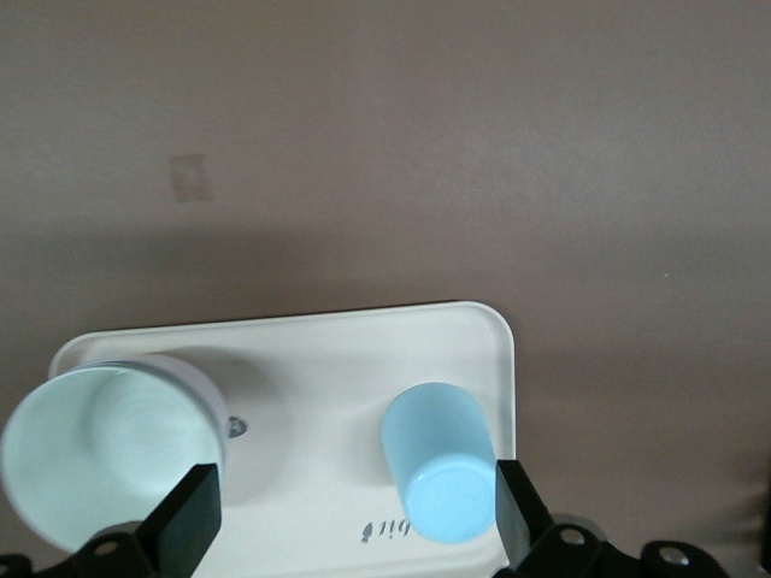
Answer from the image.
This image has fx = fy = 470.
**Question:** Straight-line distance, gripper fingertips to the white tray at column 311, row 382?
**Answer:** About 6.4 inches.

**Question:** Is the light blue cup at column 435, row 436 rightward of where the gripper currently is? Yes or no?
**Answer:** Yes.

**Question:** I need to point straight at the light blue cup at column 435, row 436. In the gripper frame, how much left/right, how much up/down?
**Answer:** Right: 1.5 inches and down: 1.2 inches.

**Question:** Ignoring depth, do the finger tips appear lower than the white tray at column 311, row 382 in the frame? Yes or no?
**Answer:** Yes.

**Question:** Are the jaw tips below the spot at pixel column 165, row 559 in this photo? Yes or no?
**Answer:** No.

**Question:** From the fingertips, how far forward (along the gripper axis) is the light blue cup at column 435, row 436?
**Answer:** About 4.1 inches.

